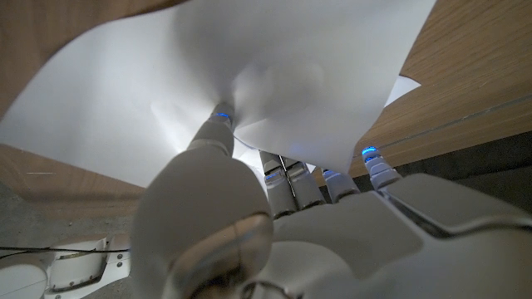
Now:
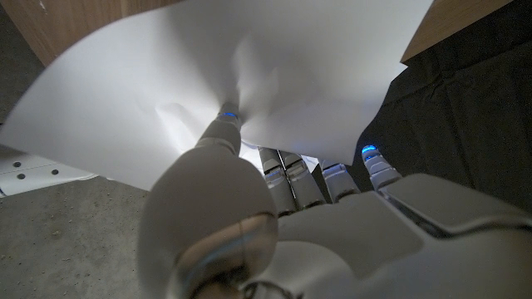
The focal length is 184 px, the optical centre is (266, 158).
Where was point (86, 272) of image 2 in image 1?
out of view
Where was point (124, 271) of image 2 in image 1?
out of view
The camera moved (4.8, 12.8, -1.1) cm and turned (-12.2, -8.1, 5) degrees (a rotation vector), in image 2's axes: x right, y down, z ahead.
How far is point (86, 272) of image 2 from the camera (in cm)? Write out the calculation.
Same point in image 1: out of view, so can't triangulate
Depth ≈ 63.5 cm
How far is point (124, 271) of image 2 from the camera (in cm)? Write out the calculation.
Same point in image 1: out of view, so can't triangulate
Depth ≈ 69.2 cm
